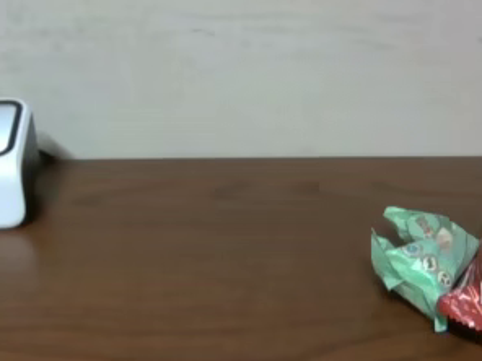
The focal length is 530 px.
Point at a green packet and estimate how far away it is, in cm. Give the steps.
Pixel: (419, 267)
Opposite edges: (371, 247), (454, 279)
Apparent size = √((454 − 371)² + (279 − 247)²) = 89 px
True size ≈ 5.9 cm
Distance = focal length × true size ÷ apparent size = 530 × 5.9 ÷ 89 = 35.1 cm
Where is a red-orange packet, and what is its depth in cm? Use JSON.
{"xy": [473, 304], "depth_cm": 32.4}
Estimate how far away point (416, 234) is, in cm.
40.0
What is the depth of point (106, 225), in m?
0.484
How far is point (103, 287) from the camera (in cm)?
40.5
